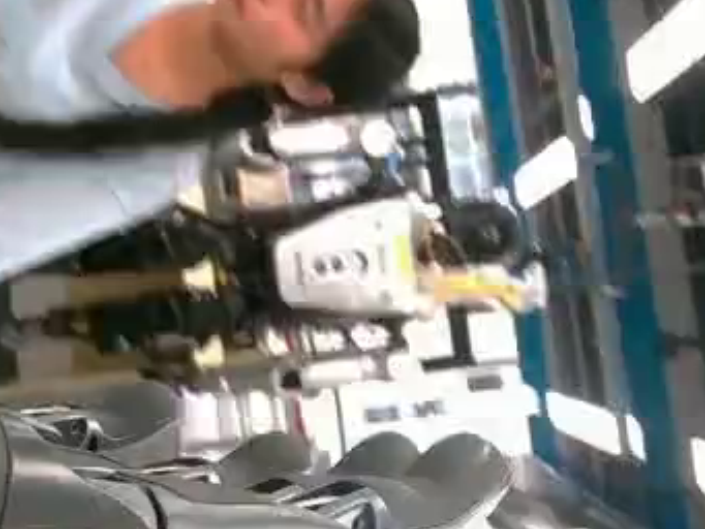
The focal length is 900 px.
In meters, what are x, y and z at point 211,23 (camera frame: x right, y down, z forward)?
(-0.161, -0.274, 0.997)

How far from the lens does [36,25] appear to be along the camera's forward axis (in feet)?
3.28

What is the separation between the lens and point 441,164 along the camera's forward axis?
4976mm

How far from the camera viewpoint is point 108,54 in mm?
1014

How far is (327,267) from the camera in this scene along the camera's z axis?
2.20 m

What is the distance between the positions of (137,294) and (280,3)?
1.38 m

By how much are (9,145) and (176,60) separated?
22.8 centimetres

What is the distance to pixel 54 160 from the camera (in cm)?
105.9

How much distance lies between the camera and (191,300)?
220.0cm

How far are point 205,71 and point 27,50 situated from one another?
207 mm

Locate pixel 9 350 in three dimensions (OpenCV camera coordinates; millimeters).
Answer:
(-897, 224, 2276)

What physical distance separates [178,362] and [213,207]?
1.323ft

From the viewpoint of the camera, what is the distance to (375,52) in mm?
984

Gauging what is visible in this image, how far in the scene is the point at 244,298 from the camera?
2.23 metres

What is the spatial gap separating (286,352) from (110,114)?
1327 mm

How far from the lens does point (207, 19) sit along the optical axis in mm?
1005

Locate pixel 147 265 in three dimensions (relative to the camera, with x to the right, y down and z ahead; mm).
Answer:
(-509, 2, 2180)
